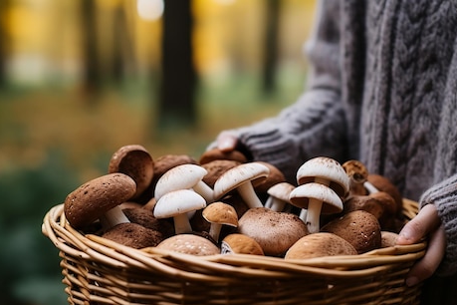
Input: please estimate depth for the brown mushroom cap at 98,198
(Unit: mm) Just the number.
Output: 1027
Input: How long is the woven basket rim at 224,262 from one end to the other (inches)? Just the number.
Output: 15.6
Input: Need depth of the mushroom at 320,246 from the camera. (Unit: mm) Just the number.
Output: 964
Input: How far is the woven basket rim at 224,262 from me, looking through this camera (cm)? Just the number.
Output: 89.8
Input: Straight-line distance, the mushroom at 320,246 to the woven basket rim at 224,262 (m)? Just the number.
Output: 0.127
